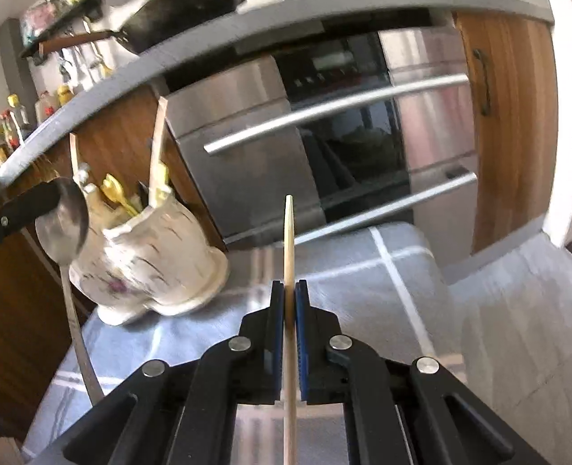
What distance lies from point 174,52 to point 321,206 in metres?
0.382

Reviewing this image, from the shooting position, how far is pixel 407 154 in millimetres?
492

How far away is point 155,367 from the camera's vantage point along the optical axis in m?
0.067

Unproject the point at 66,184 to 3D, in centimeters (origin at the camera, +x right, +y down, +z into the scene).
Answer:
(-13.6, -2.9, 12.9)

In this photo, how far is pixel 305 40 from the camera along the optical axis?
451 millimetres

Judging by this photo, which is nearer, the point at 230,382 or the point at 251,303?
the point at 230,382

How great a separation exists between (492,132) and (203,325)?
0.692 metres

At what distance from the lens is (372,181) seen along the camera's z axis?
0.515 metres

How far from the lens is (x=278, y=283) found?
0.120 m

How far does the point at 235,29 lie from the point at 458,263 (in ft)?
2.563

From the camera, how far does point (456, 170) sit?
0.522m

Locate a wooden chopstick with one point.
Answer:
(289, 239)

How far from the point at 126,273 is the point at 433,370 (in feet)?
0.818

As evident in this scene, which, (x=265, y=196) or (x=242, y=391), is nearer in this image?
(x=242, y=391)

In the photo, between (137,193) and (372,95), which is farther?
(372,95)

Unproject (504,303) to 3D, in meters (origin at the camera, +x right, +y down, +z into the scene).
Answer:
(0.644, 0.215, 0.607)

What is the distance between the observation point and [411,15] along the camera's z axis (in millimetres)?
406

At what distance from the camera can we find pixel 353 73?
0.403 m
